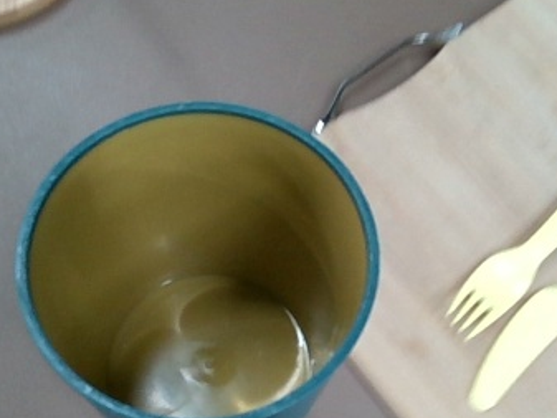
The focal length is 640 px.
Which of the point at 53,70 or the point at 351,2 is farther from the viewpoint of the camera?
the point at 351,2

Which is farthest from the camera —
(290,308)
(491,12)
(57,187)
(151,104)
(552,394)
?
(491,12)

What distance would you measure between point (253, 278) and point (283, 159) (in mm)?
70

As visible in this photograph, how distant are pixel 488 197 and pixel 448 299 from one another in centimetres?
6.2

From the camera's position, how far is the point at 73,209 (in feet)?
0.516

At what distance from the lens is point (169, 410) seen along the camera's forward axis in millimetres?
202

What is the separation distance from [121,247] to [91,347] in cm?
3.2

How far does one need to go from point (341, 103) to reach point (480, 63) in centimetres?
8.2

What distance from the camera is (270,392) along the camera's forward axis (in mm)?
202

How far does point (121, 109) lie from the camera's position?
36.5 cm

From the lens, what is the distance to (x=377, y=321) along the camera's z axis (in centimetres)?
32.1

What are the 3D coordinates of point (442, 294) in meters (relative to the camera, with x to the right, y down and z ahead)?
(0.084, 0.044, 0.327)

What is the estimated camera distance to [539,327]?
1.055 ft

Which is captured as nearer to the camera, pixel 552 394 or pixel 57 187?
pixel 57 187

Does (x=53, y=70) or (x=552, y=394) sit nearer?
(x=552, y=394)

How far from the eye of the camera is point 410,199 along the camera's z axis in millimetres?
344

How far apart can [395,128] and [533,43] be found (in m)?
0.103

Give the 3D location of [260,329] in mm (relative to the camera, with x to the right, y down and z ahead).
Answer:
(-6, 42, 221)

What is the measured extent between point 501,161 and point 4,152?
0.271 meters

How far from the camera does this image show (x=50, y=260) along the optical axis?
0.500 feet

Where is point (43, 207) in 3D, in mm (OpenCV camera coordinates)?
(-53, 0, 145)

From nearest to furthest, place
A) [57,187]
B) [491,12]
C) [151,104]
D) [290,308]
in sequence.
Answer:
[57,187] → [290,308] → [151,104] → [491,12]

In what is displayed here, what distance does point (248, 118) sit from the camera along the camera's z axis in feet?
0.521
